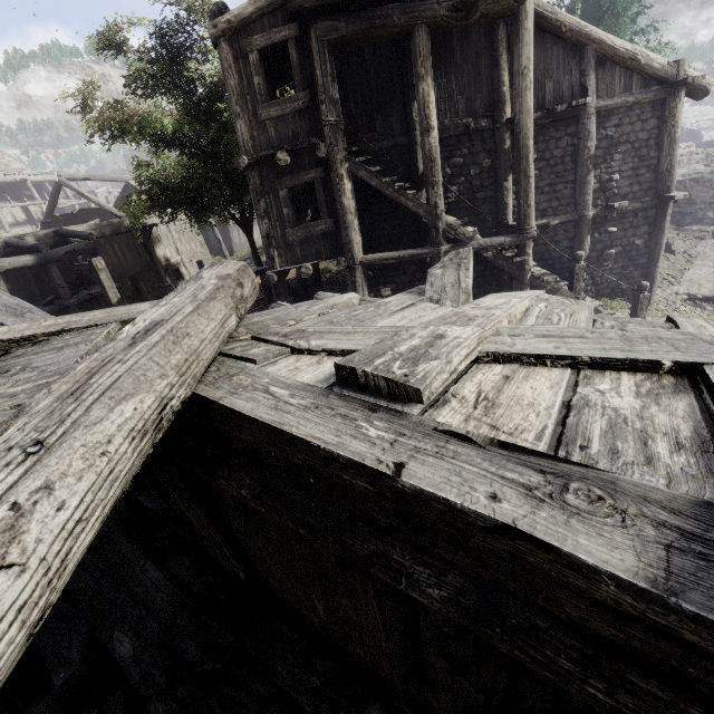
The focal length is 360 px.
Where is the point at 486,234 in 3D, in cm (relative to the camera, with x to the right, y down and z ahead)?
(423, -398, 1162)

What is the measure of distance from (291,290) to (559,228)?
29.1ft

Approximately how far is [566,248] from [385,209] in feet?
20.0

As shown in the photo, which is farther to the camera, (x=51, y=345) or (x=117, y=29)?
(x=117, y=29)

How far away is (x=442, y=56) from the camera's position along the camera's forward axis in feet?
31.8

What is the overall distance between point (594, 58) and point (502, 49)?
2.53 m

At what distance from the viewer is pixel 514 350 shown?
2.03 meters

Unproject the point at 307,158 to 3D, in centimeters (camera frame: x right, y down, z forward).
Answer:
(-125, -499, 899)

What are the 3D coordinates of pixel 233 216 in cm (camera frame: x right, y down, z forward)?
(-589, -669, 1705)

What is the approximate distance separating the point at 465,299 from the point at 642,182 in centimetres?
1175

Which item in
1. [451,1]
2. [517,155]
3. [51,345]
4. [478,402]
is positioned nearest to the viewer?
[478,402]

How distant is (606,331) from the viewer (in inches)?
86.7

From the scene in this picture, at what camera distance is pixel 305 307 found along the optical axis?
3.45 m

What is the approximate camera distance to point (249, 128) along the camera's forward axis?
28.5 feet

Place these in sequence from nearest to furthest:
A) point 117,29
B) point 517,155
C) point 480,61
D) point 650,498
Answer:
point 650,498, point 517,155, point 480,61, point 117,29

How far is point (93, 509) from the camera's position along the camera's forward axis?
1.06 meters

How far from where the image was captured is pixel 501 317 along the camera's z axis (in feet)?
8.30

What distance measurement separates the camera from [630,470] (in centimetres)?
115

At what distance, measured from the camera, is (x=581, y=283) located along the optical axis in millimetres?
10070

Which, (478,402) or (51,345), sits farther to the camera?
(51,345)

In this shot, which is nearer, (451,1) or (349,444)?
(349,444)

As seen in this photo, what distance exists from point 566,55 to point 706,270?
10716 millimetres

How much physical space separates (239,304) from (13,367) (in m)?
1.26
